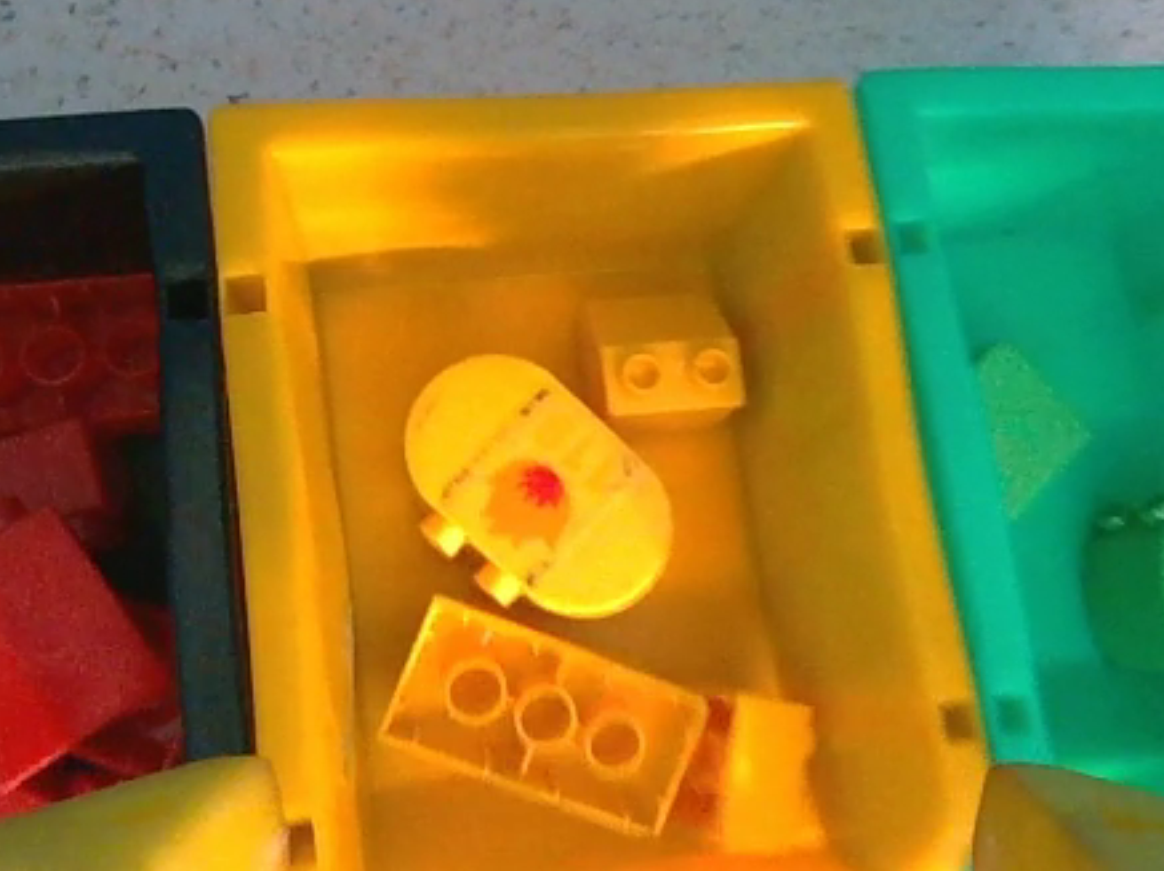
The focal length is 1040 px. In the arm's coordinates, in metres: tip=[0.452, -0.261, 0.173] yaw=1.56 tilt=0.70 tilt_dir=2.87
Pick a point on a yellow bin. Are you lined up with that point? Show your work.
Yellow bin: pixel (536, 121)
Spot straight below the gripper: (501, 723)
Gap right in the picture: about -0.001 m
Gap up in the picture: about 0.109 m
Picture right, in the arm's axes = (cos(yaw), sin(yaw)) = (cos(1.56), sin(1.56)) = (0.011, 1.000)
Picture up, in the arm's axes = (-sin(yaw), cos(yaw)) = (-1.000, 0.011)
Move = gap right * picture right + gap up * picture up = -0.001 * (0.011, 1.000) + 0.109 * (-1.000, 0.011) = (-0.109, 0.000) m
Target = tip + move = (0.452, -0.261) + (-0.109, 0.000) = (0.343, -0.261) m
Distance to move = sqrt((-0.109)^2 + 0.000^2) = 0.109 m
Lined up (within 0.02 m)? 0.109 >= 0.02, so no
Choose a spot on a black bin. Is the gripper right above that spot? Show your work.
Black bin: pixel (3, 150)
Spot straight below the gripper: (501, 723)
Gap right in the picture: about -0.090 m
Gap up in the picture: about 0.096 m
Picture right, in the arm's axes = (cos(yaw), sin(yaw)) = (cos(1.56), sin(1.56)) = (0.011, 1.000)
Picture up, in the arm's axes = (-sin(yaw), cos(yaw)) = (-1.000, 0.011)
Move = gap right * picture right + gap up * picture up = -0.090 * (0.011, 1.000) + 0.096 * (-1.000, 0.011) = (-0.097, -0.089) m
Target = tip + move = (0.452, -0.261) + (-0.097, -0.089) = (0.355, -0.350) m
Distance to move = sqrt((-0.097)^2 + (-0.089)^2) = 0.132 m
Lined up (within 0.02 m)? 0.132 >= 0.02, so no
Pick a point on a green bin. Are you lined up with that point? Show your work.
Green bin: pixel (1120, 91)
Spot straight below the gripper: (501, 723)
Gap right in the picture: about 0.118 m
Gap up in the picture: about 0.127 m
Picture right, in the arm's axes = (cos(yaw), sin(yaw)) = (cos(1.56), sin(1.56)) = (0.011, 1.000)
Picture up, in the arm's axes = (-sin(yaw), cos(yaw)) = (-1.000, 0.011)
Move = gap right * picture right + gap up * picture up = 0.118 * (0.011, 1.000) + 0.127 * (-1.000, 0.011) = (-0.126, 0.119) m
Target = tip + move = (0.452, -0.261) + (-0.126, 0.119) = (0.326, -0.142) m
Distance to move = sqrt((-0.126)^2 + 0.119^2) = 0.173 m
Lined up (within 0.02 m)? 0.173 >= 0.02, so no
